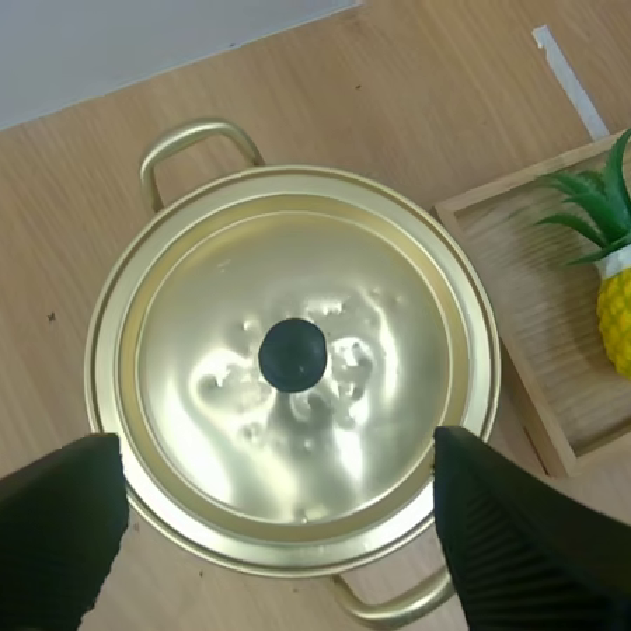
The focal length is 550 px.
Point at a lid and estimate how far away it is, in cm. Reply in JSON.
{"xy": [292, 326], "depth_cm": 20.1}
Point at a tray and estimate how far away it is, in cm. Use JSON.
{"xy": [581, 412], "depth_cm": 29.7}
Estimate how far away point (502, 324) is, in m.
0.292
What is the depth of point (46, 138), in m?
0.317
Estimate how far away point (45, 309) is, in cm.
29.7
